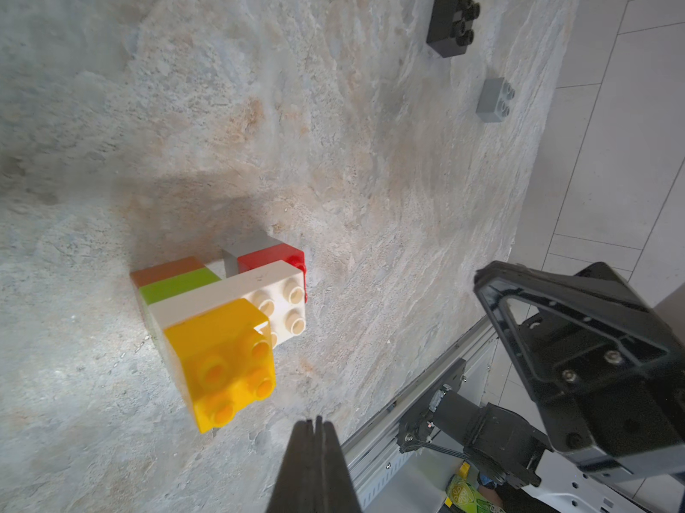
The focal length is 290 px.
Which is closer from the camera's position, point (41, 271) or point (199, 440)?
point (41, 271)

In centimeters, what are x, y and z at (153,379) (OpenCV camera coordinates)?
(-10.4, 6.3, 14.5)

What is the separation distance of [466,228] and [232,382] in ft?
1.215

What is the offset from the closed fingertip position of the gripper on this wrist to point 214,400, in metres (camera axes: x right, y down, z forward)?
(-0.033, -0.011, -0.004)

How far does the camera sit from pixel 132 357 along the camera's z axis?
135mm

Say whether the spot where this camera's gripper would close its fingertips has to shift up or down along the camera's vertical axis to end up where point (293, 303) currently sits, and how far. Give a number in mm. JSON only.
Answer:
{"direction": "up", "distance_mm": 34}

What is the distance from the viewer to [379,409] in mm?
363

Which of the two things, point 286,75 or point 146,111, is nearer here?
point 146,111

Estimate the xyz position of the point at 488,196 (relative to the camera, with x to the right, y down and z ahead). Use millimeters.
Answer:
(200, -77, 422)

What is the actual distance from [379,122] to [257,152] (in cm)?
10.7

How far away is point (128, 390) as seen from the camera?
0.137m

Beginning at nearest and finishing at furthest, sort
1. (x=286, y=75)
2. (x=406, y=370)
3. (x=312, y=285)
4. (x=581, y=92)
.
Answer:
(x=286, y=75), (x=312, y=285), (x=406, y=370), (x=581, y=92)

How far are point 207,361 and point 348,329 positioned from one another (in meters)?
0.187

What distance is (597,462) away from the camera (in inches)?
6.17

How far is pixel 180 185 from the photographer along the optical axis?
132 millimetres

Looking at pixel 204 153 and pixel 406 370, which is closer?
pixel 204 153

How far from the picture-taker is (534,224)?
2.031ft

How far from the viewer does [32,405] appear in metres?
0.110

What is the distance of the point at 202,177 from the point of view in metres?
0.139

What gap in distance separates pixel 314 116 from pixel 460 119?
19.3 cm

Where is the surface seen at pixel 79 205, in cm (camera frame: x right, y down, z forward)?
(-10.6, -1.9, 10.7)

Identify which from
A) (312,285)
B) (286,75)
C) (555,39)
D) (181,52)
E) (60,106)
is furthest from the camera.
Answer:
(555,39)

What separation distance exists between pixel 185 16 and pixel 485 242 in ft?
1.490

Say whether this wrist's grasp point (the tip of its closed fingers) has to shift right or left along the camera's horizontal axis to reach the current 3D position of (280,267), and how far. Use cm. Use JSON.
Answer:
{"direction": "left", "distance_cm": 2.1}

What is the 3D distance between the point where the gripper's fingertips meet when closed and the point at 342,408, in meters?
0.224

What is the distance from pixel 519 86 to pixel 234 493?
517 mm

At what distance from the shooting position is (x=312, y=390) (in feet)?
0.822
